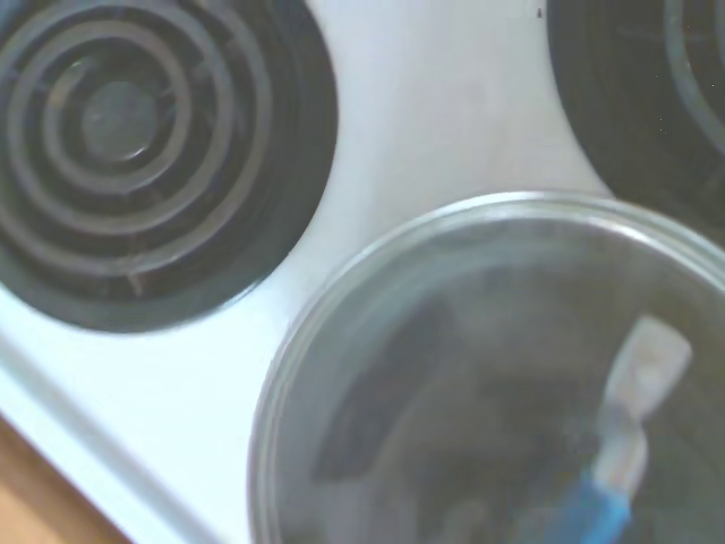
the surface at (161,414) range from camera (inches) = 12.1
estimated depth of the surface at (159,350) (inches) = 12.1
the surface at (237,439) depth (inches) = 11.9
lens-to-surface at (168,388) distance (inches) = 12.1
